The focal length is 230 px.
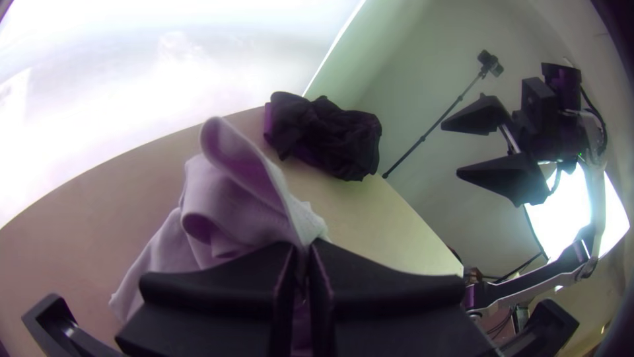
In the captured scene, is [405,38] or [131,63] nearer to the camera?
[131,63]

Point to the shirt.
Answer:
[230,191]

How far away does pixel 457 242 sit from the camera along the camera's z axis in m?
1.701

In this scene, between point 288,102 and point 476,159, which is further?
point 476,159

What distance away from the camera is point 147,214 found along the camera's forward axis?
0.869 feet

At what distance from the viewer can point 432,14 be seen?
3.649 ft

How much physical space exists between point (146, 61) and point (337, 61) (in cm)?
83.8

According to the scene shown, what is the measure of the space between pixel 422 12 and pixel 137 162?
1.824 meters

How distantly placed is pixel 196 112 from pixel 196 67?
13.1 centimetres

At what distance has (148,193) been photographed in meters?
0.283

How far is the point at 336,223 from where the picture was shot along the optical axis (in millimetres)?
426

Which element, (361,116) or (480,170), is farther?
(361,116)

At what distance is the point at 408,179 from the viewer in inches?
69.77

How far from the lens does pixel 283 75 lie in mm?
721

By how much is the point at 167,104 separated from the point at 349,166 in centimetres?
42.2

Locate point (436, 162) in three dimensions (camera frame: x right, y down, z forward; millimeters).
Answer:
(1070, -165, 1574)

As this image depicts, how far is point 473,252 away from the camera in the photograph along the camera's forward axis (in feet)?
5.324

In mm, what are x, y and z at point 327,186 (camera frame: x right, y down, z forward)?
(55, 6, 480)
